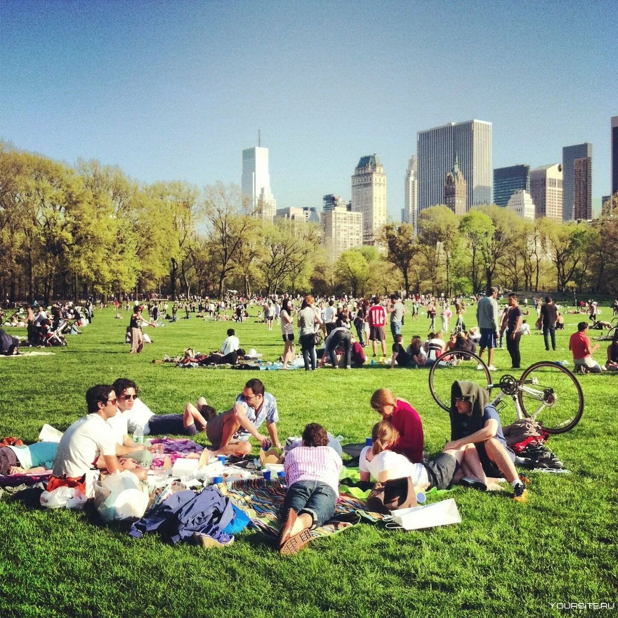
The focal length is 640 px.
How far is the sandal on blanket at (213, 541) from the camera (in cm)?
496.1
